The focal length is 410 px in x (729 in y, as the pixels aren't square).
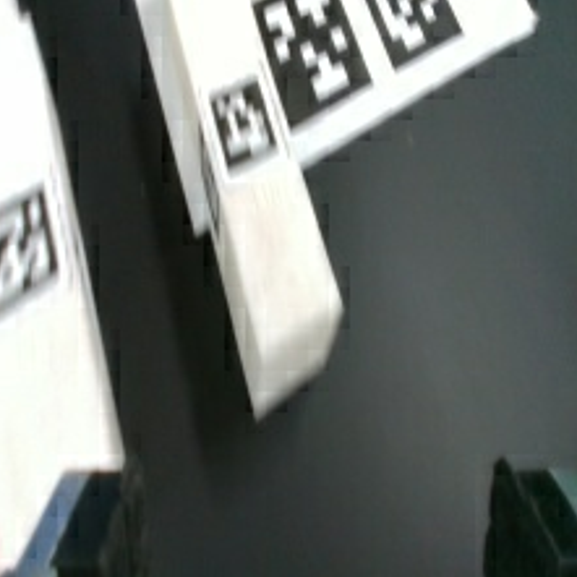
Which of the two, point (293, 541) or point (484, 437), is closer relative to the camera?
point (293, 541)

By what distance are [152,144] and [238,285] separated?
6.9 centimetres

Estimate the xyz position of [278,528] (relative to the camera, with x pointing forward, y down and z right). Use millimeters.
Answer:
(145, 47, -4)

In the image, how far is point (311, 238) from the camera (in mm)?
142

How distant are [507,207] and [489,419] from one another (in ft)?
0.213

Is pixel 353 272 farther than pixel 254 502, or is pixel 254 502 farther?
pixel 353 272

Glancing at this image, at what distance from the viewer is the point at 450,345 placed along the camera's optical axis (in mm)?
174

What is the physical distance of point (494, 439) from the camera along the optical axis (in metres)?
0.166

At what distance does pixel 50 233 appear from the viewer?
0.130 meters

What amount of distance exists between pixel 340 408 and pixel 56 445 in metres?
0.096

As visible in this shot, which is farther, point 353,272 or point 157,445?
point 353,272

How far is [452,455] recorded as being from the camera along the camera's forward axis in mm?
161

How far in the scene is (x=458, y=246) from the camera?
18.8 centimetres

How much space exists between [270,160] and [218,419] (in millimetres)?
57

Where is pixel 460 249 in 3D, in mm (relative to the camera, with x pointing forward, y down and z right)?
(188, -10, 79)

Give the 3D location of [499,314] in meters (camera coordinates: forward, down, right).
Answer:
(0.182, 0.006, 0.093)

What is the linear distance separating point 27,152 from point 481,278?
18.1cm

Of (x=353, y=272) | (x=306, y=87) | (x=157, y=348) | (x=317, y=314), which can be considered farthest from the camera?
(x=306, y=87)

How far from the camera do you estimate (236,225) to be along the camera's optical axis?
0.140 m

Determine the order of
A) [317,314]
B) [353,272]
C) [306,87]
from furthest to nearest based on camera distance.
[306,87] → [353,272] → [317,314]

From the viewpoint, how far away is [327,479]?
0.499 feet

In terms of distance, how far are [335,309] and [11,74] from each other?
12.1cm

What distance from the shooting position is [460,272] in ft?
0.606
